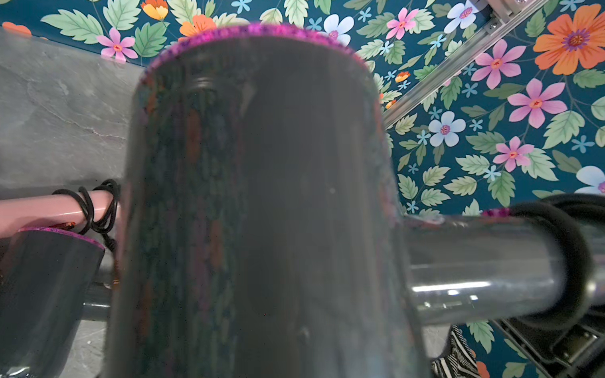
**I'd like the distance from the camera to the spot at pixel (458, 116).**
The camera is 72.7 centimetres from the spot at pixel (458, 116).

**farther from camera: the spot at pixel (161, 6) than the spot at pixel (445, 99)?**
nope

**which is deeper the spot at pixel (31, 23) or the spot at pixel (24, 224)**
The spot at pixel (31, 23) is more distant.

